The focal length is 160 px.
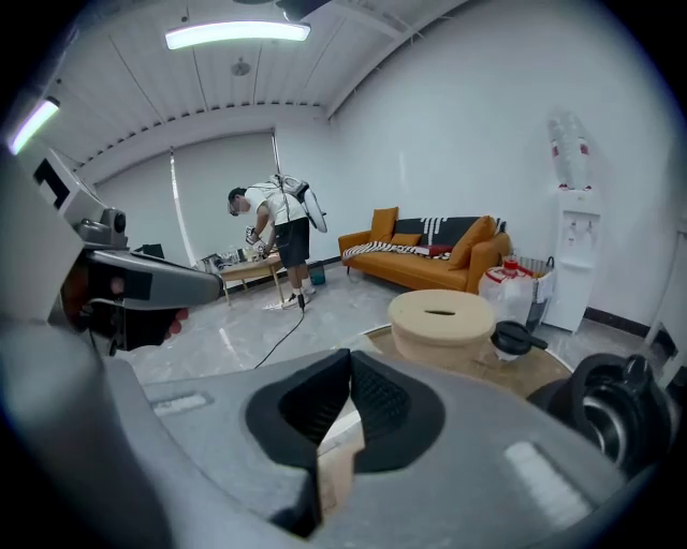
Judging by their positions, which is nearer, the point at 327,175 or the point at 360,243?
the point at 360,243

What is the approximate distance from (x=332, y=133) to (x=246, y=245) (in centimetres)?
255.4

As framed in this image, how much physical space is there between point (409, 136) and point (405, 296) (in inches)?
76.72

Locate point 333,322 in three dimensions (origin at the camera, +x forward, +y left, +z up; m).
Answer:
(1.260, 0.106, -0.444)

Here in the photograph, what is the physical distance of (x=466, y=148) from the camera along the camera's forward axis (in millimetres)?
1017

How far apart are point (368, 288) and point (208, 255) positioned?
249.5 centimetres

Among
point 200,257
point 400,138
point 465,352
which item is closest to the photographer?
point 465,352

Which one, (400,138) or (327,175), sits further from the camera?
(327,175)

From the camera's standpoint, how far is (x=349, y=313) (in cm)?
134.0

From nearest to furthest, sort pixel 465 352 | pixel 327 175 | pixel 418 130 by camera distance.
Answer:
pixel 465 352 < pixel 418 130 < pixel 327 175

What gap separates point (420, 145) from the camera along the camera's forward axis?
138.4cm

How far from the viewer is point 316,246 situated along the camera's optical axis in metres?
2.91

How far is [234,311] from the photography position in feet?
5.47

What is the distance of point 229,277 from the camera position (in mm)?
1660

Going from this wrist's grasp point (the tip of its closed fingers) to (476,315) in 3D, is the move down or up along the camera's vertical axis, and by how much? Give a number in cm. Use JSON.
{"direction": "down", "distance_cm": 4.0}

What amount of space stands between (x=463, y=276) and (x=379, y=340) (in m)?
0.74

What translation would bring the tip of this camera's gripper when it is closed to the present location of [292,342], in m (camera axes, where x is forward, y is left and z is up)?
(0.970, 0.384, -0.494)

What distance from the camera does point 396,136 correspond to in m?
1.57

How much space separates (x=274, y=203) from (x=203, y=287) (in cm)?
141.0

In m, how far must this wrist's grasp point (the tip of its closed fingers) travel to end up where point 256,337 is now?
1.40

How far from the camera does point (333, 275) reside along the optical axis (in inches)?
94.92

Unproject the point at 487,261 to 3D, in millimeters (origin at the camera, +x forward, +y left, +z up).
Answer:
(700, -754, 33)

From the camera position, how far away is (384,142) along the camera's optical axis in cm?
174.2

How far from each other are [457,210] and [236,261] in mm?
3035

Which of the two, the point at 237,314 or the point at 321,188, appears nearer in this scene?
the point at 237,314

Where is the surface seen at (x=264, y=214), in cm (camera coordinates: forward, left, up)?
(129.8, 72.1, 46.2)

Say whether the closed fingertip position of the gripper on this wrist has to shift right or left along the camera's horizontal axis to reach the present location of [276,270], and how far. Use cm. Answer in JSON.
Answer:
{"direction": "left", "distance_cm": 78.2}
